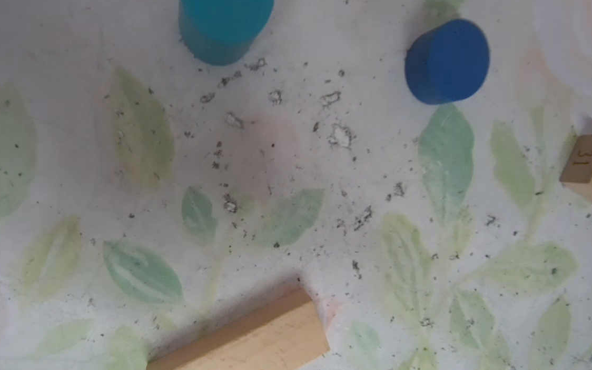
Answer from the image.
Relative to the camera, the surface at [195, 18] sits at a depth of 110 millimeters.
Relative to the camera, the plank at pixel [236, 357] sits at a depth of 140 millimeters.
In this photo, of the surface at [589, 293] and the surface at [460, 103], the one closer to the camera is the surface at [460, 103].
